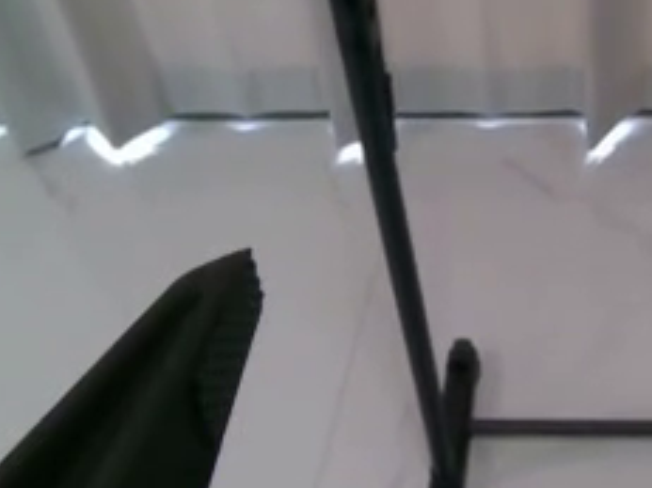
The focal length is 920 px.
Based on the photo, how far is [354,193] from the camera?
58.36 inches

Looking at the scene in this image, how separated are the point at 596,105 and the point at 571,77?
0.093m

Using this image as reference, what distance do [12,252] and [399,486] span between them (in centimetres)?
78.0

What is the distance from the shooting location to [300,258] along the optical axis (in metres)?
1.399

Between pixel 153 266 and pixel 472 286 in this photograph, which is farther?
pixel 153 266

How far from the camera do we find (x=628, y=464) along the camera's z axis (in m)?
0.994

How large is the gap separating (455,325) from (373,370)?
12.8 cm

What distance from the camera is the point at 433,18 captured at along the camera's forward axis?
1.501 metres

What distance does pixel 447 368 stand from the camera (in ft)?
3.707

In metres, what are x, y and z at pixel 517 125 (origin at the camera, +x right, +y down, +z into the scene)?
(0.336, -0.207, 1.571)

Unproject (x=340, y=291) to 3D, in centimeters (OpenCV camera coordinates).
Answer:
(2.7, 6.8, 132.1)

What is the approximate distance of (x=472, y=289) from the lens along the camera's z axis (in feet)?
4.174

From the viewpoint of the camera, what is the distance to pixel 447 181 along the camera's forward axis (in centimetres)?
147.8

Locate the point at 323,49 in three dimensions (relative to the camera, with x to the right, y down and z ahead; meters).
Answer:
(0.006, -0.298, 1.463)

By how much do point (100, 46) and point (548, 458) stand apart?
1.019 m

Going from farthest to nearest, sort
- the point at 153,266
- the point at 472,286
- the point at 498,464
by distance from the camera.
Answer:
the point at 153,266
the point at 472,286
the point at 498,464

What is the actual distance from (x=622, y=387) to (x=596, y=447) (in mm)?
100

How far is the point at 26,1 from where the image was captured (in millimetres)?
1596

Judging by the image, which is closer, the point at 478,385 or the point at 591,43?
the point at 478,385

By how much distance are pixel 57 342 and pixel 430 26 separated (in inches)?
29.12

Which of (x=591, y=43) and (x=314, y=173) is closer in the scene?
(x=591, y=43)

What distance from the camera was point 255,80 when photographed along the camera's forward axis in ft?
5.435

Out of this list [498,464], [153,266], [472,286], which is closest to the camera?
[498,464]
